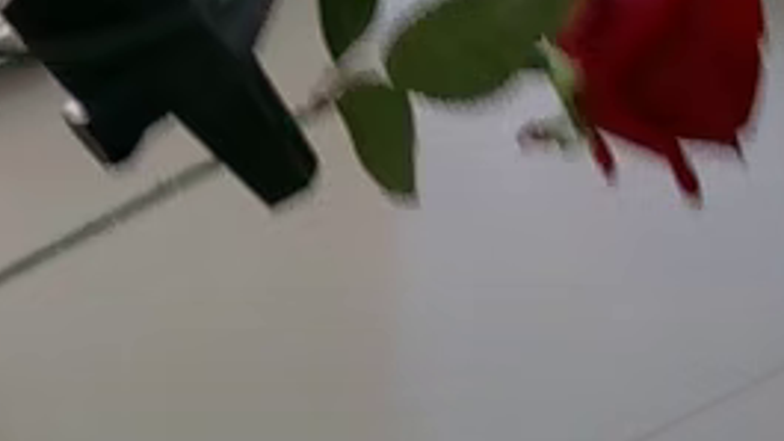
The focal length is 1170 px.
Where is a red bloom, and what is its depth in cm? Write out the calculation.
Location: (667, 48)
Edges: (560, 46), (759, 79)
Size in the image = √((759 − 560)² + (79 − 46)²) = 202 px
Real size ≈ 6.3 cm
Depth = focal length × real size / size in the image = 1170 × 6.3 / 202 = 36.5 cm
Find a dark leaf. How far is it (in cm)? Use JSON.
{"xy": [474, 39], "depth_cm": 37.0}
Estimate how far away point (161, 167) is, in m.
0.743
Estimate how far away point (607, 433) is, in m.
0.522
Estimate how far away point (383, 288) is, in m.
0.620
